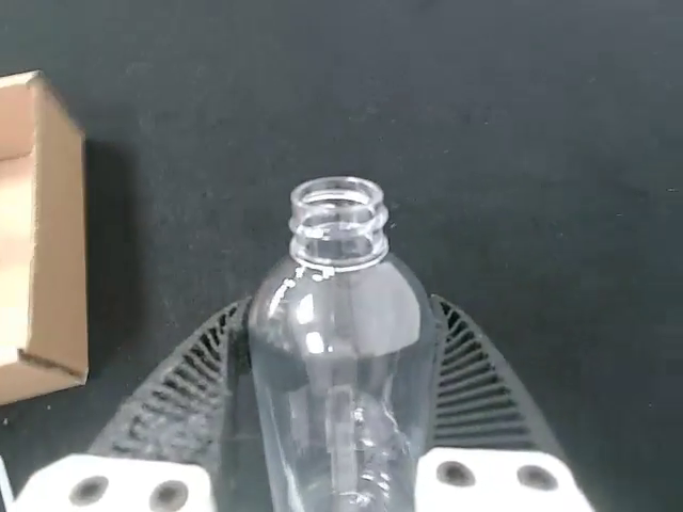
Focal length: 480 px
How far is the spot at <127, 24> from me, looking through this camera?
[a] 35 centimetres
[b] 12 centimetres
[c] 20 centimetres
[a]
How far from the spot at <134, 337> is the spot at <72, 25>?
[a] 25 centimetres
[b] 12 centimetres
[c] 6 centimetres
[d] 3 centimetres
[a]
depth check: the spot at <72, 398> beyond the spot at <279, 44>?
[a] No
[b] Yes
[a]
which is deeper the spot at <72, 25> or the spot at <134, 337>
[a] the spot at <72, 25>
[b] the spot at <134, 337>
[a]
